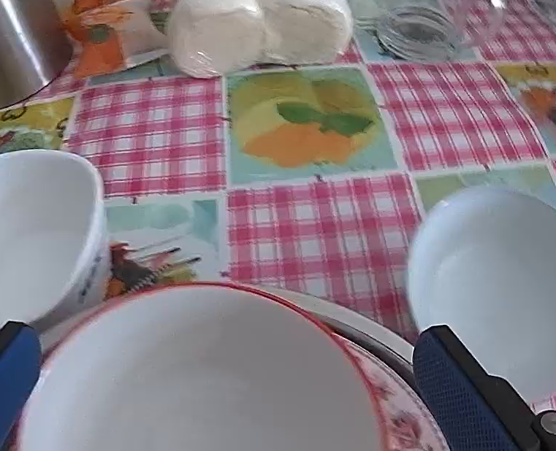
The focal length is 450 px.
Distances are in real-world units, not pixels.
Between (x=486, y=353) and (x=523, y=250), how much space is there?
2.40 inches

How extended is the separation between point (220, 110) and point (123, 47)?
106 millimetres

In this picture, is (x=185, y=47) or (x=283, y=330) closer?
(x=283, y=330)

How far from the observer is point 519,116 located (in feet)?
1.065

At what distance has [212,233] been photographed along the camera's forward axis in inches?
10.78

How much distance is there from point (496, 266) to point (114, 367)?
7.76 inches

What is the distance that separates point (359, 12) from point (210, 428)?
1.304ft

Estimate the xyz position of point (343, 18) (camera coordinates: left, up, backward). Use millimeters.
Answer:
(-54, 159, -320)

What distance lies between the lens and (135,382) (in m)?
0.158

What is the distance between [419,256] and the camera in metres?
0.206

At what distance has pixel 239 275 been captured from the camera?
258 mm

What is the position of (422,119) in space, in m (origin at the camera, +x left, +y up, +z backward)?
(-0.111, 0.078, -0.321)

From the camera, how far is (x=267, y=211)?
28.2 centimetres

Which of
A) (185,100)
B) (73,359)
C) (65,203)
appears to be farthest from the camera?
(185,100)

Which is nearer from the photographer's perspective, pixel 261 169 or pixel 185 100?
pixel 261 169

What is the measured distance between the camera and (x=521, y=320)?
213mm

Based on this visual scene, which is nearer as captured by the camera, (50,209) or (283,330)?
(283,330)

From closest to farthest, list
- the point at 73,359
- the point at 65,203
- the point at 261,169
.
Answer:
the point at 73,359, the point at 65,203, the point at 261,169

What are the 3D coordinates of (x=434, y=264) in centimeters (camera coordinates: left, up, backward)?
(-8.0, -2.1, -22.0)

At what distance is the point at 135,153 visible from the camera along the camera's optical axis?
30.8 centimetres

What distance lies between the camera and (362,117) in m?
0.322

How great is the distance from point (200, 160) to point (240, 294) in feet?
0.579

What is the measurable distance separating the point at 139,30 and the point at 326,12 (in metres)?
0.158
